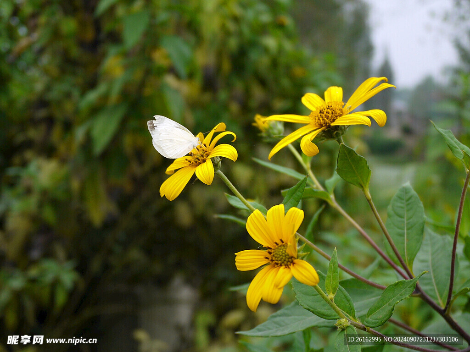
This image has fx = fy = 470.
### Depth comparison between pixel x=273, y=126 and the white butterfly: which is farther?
Pixel x=273, y=126.

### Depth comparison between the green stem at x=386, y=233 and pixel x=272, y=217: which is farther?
The green stem at x=386, y=233.

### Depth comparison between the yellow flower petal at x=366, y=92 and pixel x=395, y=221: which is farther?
Pixel x=395, y=221.

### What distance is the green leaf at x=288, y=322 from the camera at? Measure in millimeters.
~259 millimeters.

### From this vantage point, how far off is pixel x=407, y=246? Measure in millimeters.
~279 millimeters.

